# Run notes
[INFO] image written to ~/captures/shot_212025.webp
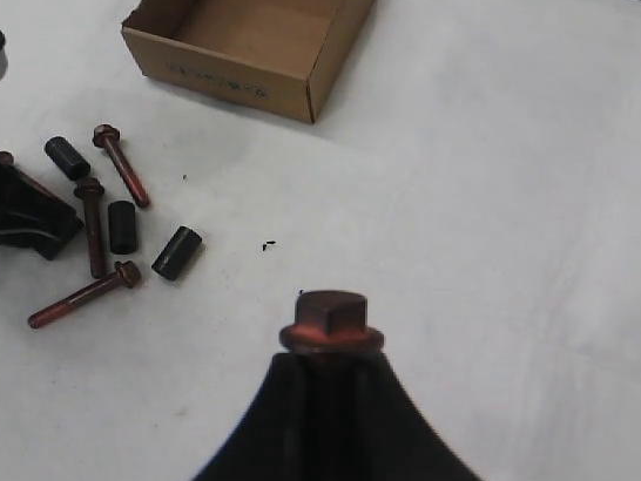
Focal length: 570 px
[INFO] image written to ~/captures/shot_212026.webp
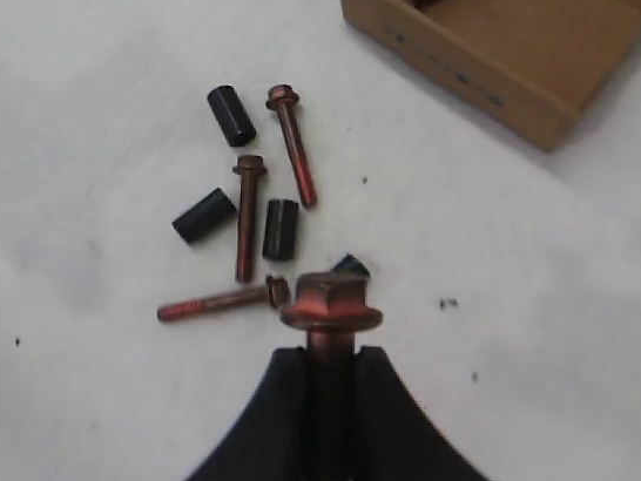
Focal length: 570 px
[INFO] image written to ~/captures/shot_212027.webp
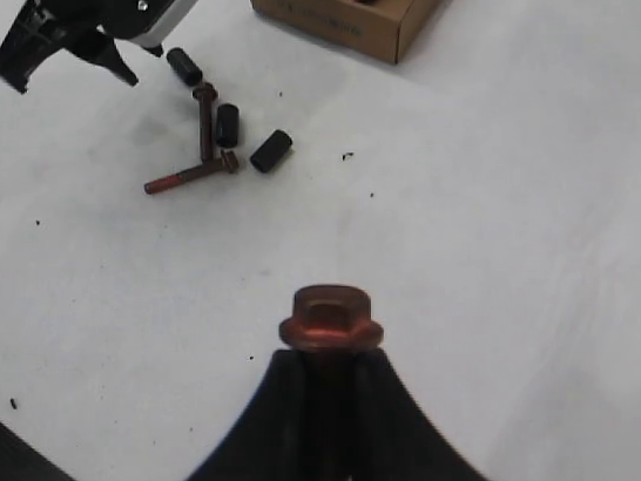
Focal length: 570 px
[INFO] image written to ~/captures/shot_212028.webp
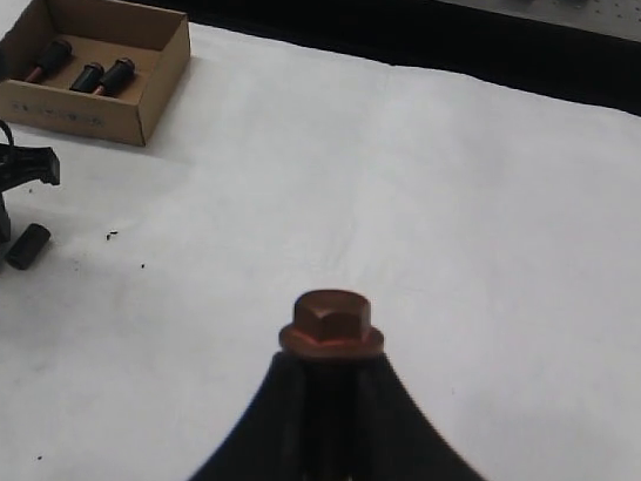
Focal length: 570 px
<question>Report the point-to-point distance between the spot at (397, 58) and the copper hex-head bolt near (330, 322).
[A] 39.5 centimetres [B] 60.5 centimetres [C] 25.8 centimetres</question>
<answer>[B] 60.5 centimetres</answer>
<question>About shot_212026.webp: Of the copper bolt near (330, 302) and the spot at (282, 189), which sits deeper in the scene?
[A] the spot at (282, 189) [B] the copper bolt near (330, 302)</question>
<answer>[A] the spot at (282, 189)</answer>
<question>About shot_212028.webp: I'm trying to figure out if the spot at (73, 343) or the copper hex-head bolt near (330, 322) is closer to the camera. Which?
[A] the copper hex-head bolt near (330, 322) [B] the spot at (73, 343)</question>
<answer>[A] the copper hex-head bolt near (330, 322)</answer>
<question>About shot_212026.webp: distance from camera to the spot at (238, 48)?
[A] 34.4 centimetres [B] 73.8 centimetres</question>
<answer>[A] 34.4 centimetres</answer>
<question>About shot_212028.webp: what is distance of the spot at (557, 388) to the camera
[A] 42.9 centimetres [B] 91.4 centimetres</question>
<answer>[A] 42.9 centimetres</answer>
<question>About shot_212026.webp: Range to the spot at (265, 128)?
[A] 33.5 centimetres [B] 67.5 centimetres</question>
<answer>[A] 33.5 centimetres</answer>
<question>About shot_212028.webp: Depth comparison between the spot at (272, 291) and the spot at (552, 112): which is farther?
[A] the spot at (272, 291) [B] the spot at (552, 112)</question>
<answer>[B] the spot at (552, 112)</answer>
